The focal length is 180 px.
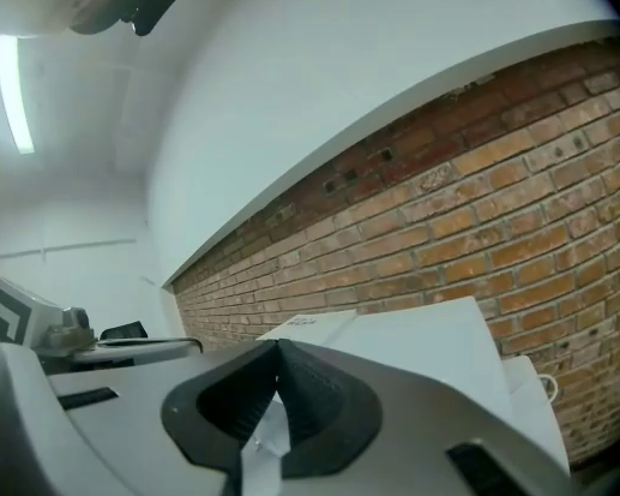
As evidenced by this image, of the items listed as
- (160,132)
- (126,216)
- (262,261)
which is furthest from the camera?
(126,216)

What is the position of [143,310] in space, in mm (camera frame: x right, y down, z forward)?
(-2146, 826, 1697)

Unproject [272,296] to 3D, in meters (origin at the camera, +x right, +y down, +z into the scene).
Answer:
(-0.165, 0.218, 0.790)

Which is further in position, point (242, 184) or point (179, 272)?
point (179, 272)

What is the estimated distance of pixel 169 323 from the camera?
1.92m

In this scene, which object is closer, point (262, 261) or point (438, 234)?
point (438, 234)

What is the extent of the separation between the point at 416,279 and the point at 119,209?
10.880 ft

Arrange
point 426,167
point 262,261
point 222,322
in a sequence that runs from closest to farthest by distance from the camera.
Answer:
point 426,167 → point 262,261 → point 222,322

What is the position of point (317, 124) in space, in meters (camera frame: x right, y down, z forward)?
(0.027, -0.319, 0.422)

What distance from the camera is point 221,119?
67.4 cm

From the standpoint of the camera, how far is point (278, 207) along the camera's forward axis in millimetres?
710

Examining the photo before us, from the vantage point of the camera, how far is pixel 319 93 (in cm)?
40.2

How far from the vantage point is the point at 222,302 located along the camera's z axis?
3.590 feet

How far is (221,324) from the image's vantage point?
116.5cm

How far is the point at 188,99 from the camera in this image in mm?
909

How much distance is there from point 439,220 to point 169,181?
68.13 inches

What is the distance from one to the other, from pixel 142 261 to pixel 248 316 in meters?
2.17

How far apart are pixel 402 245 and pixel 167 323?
2798 mm

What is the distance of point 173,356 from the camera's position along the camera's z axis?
0.13 metres

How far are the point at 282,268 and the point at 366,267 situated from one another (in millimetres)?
344

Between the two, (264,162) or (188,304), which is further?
(188,304)

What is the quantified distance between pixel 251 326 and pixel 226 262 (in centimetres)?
40.3

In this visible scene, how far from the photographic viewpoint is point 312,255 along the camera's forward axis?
2.117 ft
